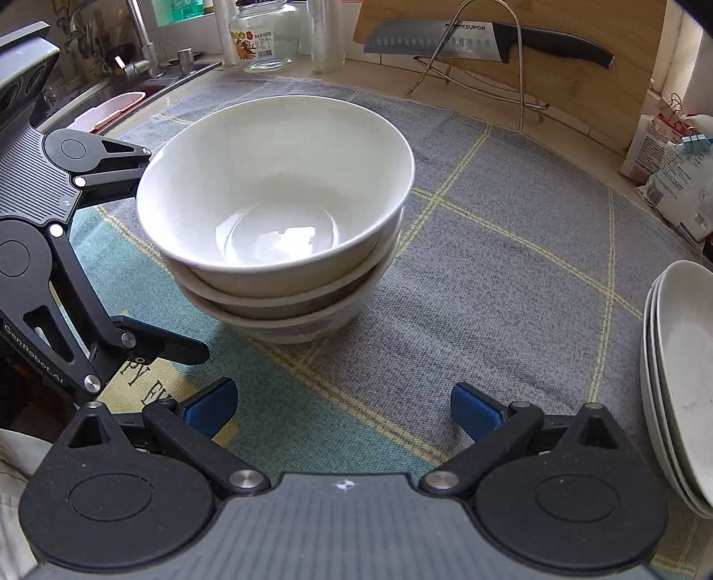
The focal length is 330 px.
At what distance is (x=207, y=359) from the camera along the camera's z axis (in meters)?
0.16

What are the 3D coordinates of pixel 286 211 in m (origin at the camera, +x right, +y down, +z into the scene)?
(-0.029, -0.048, 0.162)

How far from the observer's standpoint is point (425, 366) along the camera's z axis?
16.2 centimetres

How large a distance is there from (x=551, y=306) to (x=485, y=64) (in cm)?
27.1

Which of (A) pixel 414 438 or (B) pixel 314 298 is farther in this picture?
(A) pixel 414 438

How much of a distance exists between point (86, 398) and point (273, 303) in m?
0.08

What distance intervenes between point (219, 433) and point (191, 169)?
0.13 metres

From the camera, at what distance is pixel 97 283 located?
7.90 inches

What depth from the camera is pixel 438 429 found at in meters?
0.14

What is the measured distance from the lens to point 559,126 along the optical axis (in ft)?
1.04

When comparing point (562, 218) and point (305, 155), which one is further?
point (562, 218)

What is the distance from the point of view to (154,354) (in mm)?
134

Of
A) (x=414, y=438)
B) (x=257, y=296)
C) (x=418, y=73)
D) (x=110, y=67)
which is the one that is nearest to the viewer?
(x=257, y=296)

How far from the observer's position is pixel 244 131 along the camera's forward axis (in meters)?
0.15

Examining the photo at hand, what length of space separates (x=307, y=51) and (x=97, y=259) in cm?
48.8

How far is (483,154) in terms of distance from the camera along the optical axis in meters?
0.26

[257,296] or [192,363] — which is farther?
[192,363]

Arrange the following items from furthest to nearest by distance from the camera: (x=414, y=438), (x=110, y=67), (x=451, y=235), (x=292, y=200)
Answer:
1. (x=110, y=67)
2. (x=451, y=235)
3. (x=292, y=200)
4. (x=414, y=438)

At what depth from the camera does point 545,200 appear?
0.23 meters

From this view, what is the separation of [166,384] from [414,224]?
7.22 inches

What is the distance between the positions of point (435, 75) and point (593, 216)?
0.31 meters

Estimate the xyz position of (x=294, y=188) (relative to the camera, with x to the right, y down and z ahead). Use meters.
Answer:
(-0.026, -0.061, 0.164)

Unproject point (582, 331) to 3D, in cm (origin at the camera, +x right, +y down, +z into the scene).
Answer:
(14.8, 1.6, 16.7)
